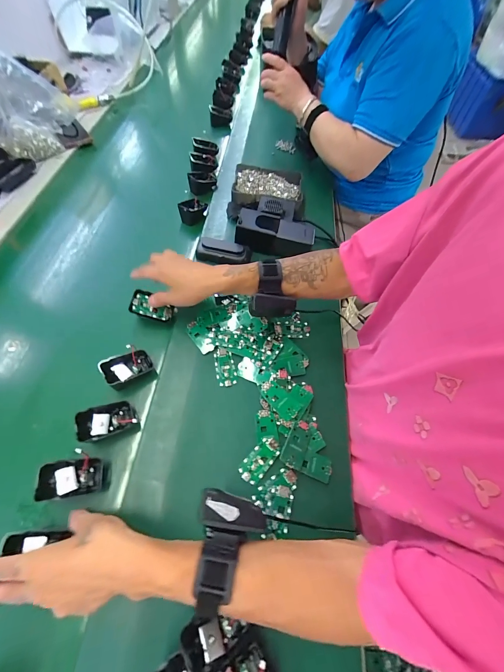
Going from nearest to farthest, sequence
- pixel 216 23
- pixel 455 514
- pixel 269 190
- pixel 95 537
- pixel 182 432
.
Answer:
pixel 455 514, pixel 95 537, pixel 182 432, pixel 269 190, pixel 216 23

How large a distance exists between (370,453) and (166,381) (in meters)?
0.301

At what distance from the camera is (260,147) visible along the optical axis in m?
0.964

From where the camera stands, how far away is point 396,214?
353mm

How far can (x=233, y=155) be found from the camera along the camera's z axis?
797 mm

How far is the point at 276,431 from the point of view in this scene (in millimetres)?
395

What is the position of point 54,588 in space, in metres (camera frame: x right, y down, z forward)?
(-0.180, 0.230, 0.249)

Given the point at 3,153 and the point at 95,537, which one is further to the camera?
the point at 3,153

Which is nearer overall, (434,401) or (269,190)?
(434,401)

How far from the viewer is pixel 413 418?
0.858 feet

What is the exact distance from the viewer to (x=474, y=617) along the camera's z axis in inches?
6.81

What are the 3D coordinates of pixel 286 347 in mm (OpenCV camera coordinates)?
(59, 19, 462)

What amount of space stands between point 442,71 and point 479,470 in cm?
70.3

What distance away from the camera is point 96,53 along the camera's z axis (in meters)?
1.057

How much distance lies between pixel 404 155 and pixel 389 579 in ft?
2.728

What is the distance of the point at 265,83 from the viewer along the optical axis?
0.645 metres

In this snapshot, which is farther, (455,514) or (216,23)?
(216,23)

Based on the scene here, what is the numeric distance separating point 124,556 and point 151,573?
0.098ft

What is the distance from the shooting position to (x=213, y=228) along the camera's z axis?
1.965ft

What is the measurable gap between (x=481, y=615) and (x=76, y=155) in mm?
1095

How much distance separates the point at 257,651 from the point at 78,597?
0.189m

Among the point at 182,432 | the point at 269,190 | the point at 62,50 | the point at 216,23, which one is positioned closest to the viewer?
the point at 182,432

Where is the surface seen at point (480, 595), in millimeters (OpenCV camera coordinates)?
(146, 166, 175)
